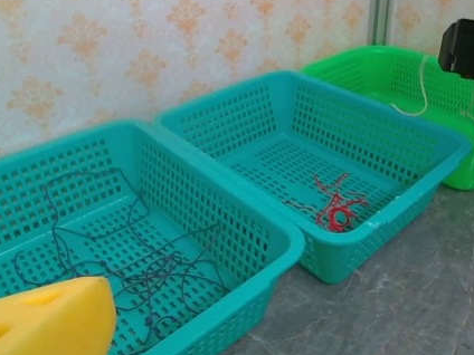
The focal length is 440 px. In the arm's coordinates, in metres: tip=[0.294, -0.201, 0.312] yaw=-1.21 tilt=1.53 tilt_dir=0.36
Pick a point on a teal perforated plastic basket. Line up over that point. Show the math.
Teal perforated plastic basket: pixel (223, 318)
Where the gripper would land: below the image
Gap right in the image ≈ -0.053 m
Gap up in the image ≈ 0.151 m
Image right, in the arm's axes = (cos(yaw), sin(yaw)) = (cos(-1.21), sin(-1.21)) = (0.353, -0.936)
Image up, in the arm's axes = (-sin(yaw), cos(yaw)) = (0.936, 0.353)
Move = gap right × image right + gap up × image up = -0.053 × (0.353, -0.936) + 0.151 × (0.936, 0.353) = (0.123, 0.103) m
New position = tip + move = (0.294, -0.201) + (0.123, 0.103) = (0.417, -0.098) m
Length of the move = √(0.123² + 0.103²) = 0.160 m
Lined up to begin with (within 0.02 m)? 0.160 ≥ 0.02, so no
